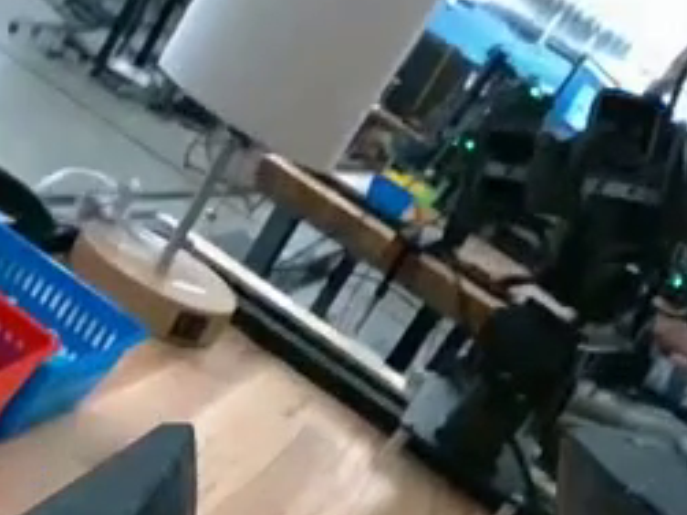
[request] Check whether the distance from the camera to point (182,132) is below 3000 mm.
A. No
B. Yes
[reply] A
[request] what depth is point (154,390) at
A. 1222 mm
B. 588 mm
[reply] B
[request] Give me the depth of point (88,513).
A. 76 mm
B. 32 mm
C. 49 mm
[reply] A
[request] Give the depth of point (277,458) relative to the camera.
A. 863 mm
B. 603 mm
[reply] B
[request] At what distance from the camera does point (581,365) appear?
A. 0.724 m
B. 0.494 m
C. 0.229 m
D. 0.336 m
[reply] A
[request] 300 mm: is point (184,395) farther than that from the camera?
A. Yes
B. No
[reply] A
